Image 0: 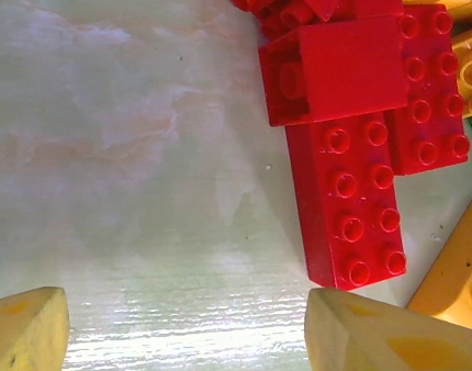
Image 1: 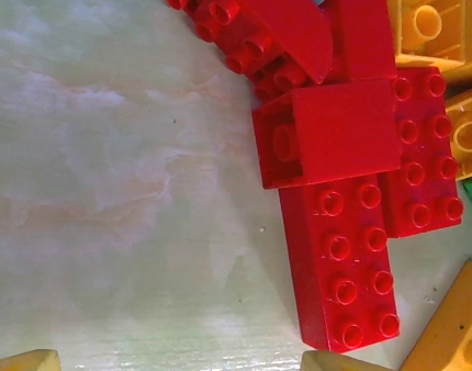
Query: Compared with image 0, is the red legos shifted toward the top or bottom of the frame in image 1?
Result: bottom
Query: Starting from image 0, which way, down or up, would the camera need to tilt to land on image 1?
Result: up
